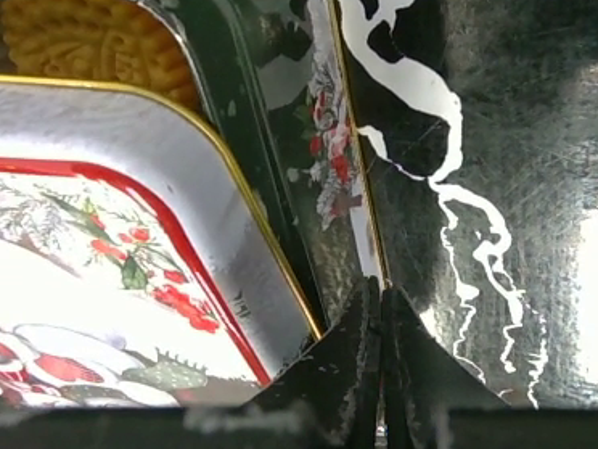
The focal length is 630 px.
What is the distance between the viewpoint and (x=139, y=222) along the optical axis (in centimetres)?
10.1

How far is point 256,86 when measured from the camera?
0.11 meters

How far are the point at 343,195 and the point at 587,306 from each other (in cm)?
8.2

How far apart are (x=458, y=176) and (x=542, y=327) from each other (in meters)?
0.06

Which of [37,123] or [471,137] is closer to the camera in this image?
[37,123]

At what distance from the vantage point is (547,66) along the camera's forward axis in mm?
130

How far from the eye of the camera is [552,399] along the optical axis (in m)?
0.21

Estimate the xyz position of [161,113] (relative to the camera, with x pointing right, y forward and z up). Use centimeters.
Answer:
(-2.0, 9.7, 1.7)

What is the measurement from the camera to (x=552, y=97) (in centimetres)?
13.5

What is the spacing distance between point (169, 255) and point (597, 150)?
3.90 inches

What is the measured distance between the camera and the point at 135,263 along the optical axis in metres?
0.11

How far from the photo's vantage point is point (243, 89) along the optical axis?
0.342 feet

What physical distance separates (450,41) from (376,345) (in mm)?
71

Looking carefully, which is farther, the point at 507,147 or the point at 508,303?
the point at 508,303

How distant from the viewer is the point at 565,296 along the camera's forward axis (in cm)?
17.4

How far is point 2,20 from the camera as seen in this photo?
0.16m

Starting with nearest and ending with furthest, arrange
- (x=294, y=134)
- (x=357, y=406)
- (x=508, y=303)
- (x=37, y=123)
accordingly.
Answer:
(x=357, y=406) → (x=37, y=123) → (x=294, y=134) → (x=508, y=303)

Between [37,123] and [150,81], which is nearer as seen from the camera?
[37,123]

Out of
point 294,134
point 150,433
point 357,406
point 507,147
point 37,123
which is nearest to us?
point 150,433

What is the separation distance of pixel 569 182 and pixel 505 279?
0.04 metres

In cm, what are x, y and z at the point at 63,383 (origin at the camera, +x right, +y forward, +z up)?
(-6.0, 17.1, -4.1)

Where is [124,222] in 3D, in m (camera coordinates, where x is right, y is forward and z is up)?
(-0.027, 0.102, 0.000)

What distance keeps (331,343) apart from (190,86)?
0.150 feet
